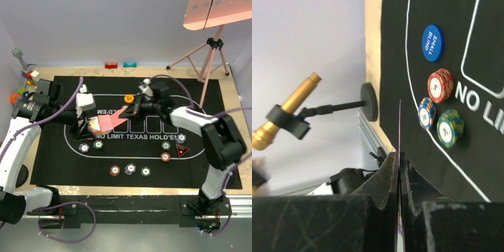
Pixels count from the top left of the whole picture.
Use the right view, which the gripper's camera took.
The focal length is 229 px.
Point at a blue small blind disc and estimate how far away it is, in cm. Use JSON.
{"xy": [432, 42], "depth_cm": 31.3}
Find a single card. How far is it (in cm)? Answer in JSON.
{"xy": [399, 123], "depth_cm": 48.6}
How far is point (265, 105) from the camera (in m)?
0.63
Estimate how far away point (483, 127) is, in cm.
26.3
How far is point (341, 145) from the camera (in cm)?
82.6
